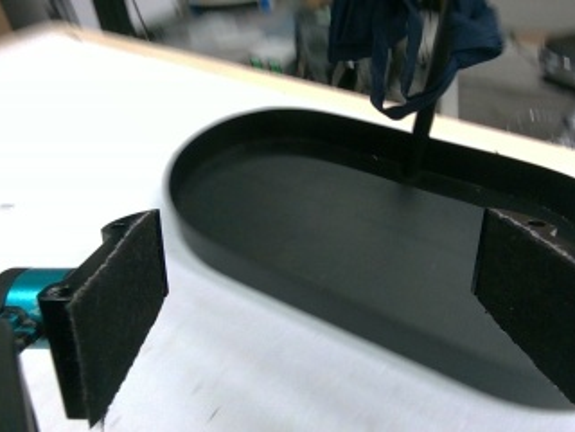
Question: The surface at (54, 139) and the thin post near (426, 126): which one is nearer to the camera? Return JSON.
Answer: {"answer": "thin post near (426, 126)"}

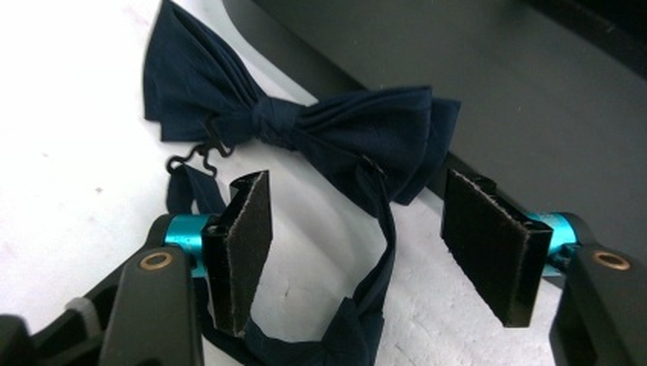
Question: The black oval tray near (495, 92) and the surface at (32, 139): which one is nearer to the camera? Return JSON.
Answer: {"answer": "surface at (32, 139)"}

